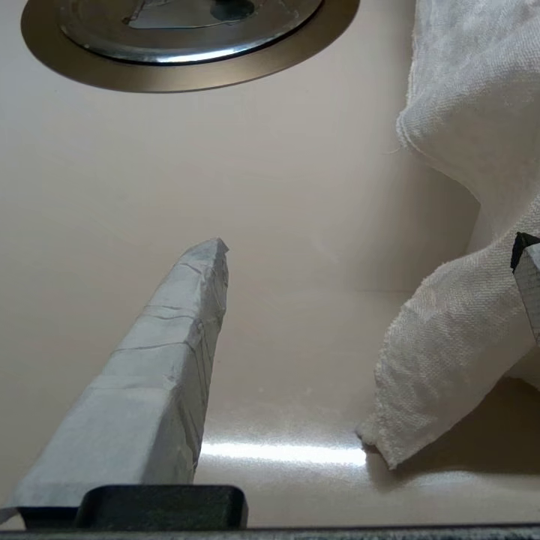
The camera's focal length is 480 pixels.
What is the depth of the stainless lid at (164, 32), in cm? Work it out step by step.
Physical span: about 19.4 cm
Endpoints: (63, 32), (291, 32)
Span in pixels = 291 - 63 = 228 px
Distance from the camera = focal length * physical span / span in pixels = 480 * 19.4 / 228 = 40.8 cm
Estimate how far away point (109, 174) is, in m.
0.317
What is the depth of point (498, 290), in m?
0.150
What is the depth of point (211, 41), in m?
0.387
